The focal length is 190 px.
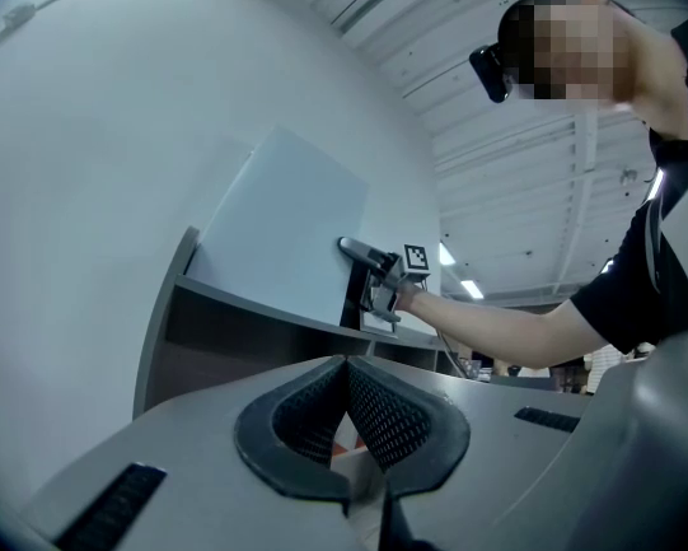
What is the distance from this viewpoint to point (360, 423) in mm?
92

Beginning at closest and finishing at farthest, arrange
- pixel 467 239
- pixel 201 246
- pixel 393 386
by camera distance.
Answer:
pixel 393 386
pixel 201 246
pixel 467 239

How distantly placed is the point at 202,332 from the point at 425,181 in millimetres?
1216

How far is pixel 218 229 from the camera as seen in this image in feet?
0.741

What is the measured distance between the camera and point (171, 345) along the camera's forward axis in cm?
22.2

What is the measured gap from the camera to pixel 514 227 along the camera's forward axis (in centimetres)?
210.3

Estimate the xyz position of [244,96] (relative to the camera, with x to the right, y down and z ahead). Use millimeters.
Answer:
(-242, -437, 324)

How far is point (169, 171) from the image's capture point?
0.235 meters

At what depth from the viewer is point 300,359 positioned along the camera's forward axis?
1.216 feet

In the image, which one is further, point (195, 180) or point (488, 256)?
point (488, 256)

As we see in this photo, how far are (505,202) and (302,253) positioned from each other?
2.590 meters

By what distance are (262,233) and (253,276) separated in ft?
0.214

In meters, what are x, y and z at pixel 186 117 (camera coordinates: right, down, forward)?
(-0.314, -0.310, 0.242)

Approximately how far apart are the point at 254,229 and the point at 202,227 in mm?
112

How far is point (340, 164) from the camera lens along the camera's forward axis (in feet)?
1.227

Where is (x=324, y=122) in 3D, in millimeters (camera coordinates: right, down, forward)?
(-58, -480, 499)

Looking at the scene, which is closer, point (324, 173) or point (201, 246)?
point (201, 246)

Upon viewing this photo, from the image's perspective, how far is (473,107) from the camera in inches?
39.00

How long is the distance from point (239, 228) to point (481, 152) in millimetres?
2048

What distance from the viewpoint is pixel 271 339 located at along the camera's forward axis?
33.6 centimetres

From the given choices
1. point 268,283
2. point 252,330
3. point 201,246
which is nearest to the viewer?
point 201,246

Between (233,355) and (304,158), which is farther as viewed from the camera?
(304,158)

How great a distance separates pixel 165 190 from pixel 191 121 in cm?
16.4
